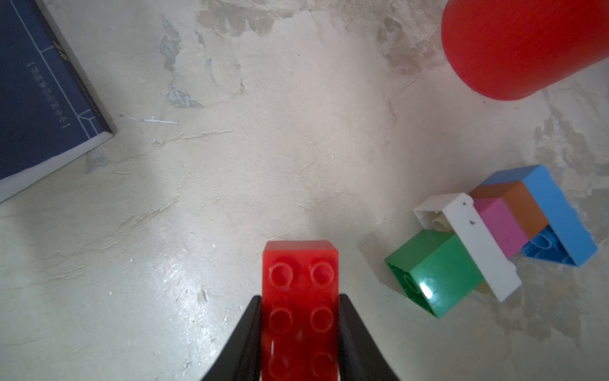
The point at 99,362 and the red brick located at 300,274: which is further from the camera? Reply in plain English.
Comparing the point at 99,362 with the red brick located at 300,274, the object at greater depth is the point at 99,362.
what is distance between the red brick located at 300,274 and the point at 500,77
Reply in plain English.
Straight-line distance, the red brick located at 300,274 to the point at 500,77: 20.3 cm.
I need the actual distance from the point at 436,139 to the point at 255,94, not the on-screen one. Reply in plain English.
The point at 436,139 and the point at 255,94 sit about 14.8 cm from each other.
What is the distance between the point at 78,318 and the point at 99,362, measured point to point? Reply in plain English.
In the real scene, the point at 78,318 and the point at 99,362 are separated by 3.0 cm, point to point.
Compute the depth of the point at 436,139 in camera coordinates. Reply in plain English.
Measured from the camera, the point at 436,139 is 17.4 cm away.
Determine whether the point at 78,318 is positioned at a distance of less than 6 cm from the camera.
No.
